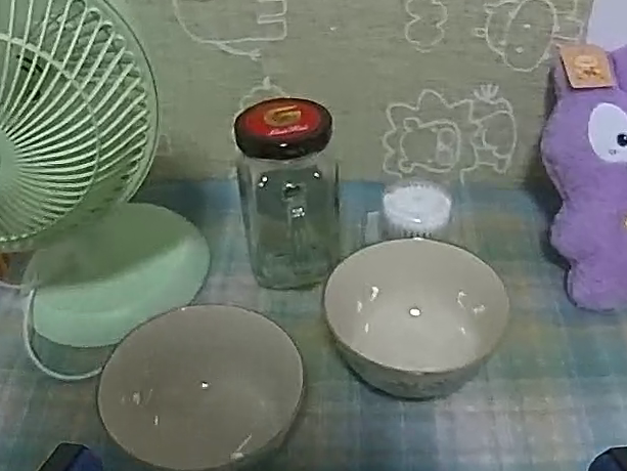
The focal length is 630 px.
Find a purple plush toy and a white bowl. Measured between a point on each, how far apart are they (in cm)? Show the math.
Purple plush toy: pixel (625, 229), depth ≈ 46.5 cm
White bowl: pixel (414, 312), depth ≈ 45.6 cm
Gap in the image plane ≈ 18.3 cm
Depth gap = 46.5 - 45.6 = 0.9 cm
Straight-line distance = sqrt(gap in the image plane^2 + depth gap^2) = sqrt(18.3^2 + 0.9^2) = 18.3 cm
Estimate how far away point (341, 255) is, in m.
0.545
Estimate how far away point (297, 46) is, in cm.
52.1
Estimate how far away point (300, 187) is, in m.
0.449
